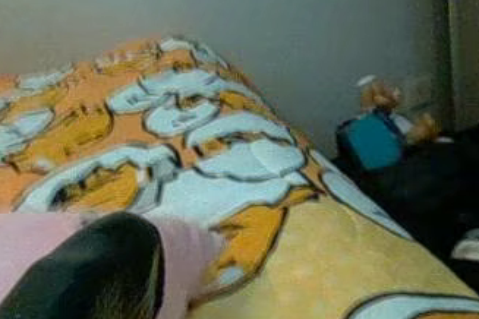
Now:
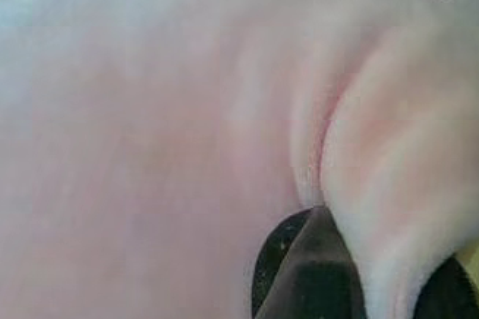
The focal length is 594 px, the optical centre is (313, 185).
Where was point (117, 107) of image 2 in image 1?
out of view
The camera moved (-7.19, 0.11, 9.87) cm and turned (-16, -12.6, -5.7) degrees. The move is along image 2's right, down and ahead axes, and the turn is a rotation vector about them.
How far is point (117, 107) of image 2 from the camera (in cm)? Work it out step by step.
In image 1: out of view, so can't triangulate
Estimated depth ~ 12.1 cm
